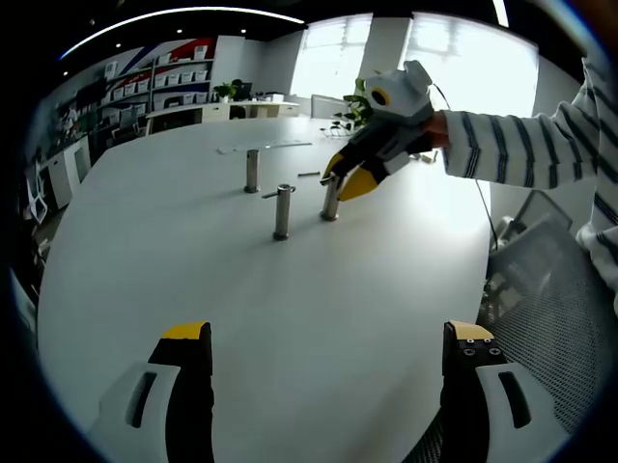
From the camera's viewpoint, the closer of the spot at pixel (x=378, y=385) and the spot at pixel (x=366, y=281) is the spot at pixel (x=378, y=385).
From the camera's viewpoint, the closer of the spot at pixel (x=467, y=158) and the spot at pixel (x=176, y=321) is the spot at pixel (x=176, y=321).
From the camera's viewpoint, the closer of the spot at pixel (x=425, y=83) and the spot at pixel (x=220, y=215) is the spot at pixel (x=425, y=83).
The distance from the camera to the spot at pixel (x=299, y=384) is 11.6 centimeters.
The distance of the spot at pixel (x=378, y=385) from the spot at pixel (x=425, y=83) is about 29.7 centimeters.
